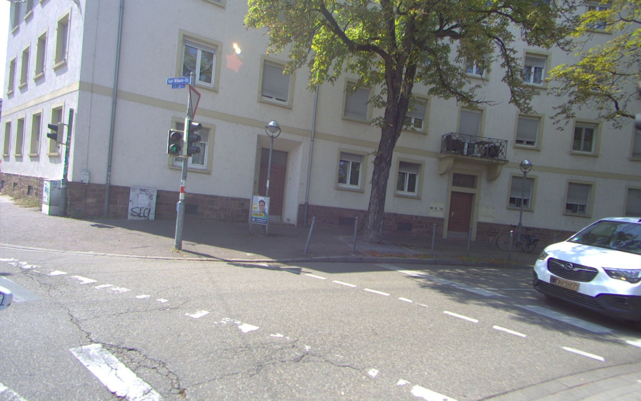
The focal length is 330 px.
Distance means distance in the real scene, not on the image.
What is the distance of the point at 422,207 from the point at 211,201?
974 centimetres

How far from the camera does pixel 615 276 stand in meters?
5.17

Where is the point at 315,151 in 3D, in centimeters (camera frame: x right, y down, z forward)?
(-26, -243, 1431)

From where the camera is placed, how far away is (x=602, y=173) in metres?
16.9

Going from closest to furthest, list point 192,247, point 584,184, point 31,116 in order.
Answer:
point 192,247 < point 31,116 < point 584,184

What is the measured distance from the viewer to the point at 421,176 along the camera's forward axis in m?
16.0

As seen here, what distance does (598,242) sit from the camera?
550 centimetres

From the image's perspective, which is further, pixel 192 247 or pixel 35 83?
pixel 35 83

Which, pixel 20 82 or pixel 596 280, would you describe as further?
pixel 20 82

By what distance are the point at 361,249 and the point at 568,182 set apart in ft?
43.9

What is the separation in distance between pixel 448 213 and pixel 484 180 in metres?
2.51

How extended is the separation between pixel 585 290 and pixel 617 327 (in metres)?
0.74

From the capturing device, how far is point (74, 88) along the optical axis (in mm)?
10449

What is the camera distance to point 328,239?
11.5 m

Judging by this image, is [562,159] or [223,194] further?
[562,159]

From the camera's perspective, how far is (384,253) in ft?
33.3

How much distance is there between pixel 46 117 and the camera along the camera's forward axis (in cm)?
1328

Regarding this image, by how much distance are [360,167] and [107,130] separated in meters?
9.94

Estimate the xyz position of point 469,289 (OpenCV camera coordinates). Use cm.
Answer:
(301, 158, 674)

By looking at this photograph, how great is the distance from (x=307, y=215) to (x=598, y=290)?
34.0 ft

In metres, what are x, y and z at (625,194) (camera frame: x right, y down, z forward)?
(15.48, -0.75, 16.82)

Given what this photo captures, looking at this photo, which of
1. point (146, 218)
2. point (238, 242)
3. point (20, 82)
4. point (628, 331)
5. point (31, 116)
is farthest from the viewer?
point (20, 82)

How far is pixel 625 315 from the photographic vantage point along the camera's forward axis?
5012 millimetres
